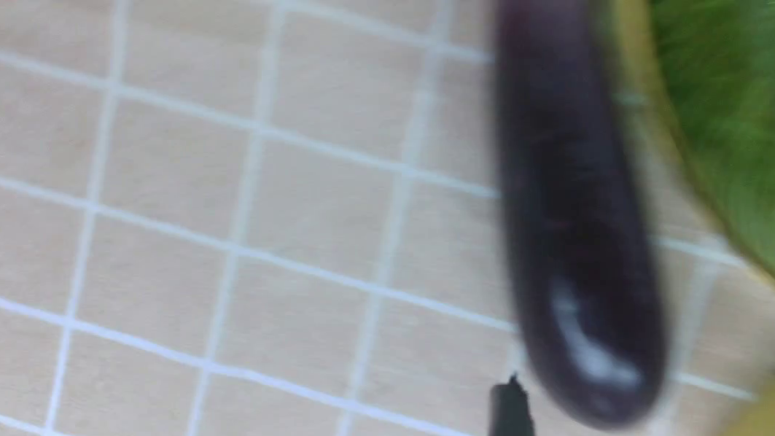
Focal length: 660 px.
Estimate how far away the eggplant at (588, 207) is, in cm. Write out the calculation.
Actual size ≈ 3.6 cm
Endpoints: (504, 223), (637, 199)
Size in the image = √((637 − 504)² + (223 − 199)²) = 135 px
Depth = focal length × actual size / size in the image = 660 × 3.6 / 135 = 17.6 cm
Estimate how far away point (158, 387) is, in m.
0.22
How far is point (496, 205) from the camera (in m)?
0.21
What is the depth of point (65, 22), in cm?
21.3
